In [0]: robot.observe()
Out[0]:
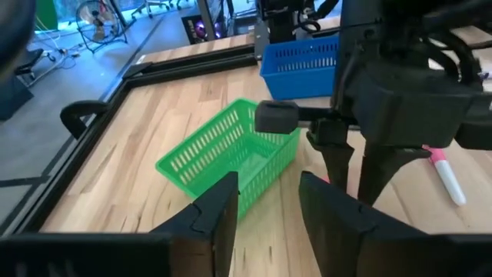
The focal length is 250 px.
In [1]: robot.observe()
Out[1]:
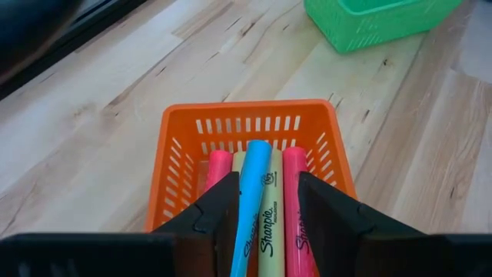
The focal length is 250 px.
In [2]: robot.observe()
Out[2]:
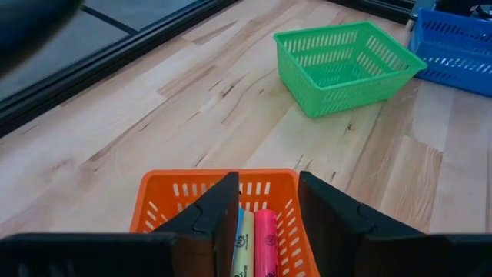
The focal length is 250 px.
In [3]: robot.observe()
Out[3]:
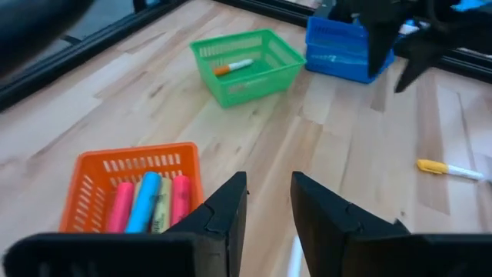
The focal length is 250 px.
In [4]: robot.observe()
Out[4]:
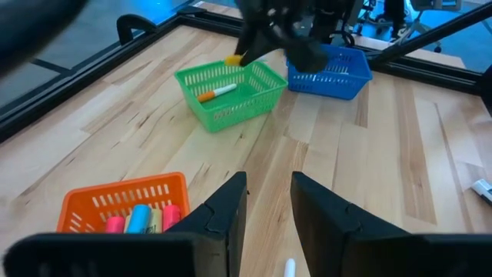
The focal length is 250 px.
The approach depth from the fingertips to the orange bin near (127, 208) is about 0.129m.
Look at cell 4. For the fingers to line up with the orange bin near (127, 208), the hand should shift 0.140m left.
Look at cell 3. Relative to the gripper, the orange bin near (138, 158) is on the left.
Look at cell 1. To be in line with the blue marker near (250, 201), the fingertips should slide 0.009m left.
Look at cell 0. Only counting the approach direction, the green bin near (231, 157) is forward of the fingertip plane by 0.225m.
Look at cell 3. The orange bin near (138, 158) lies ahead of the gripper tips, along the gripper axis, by 0.135m.
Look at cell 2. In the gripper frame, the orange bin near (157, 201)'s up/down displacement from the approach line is 0.050m down.
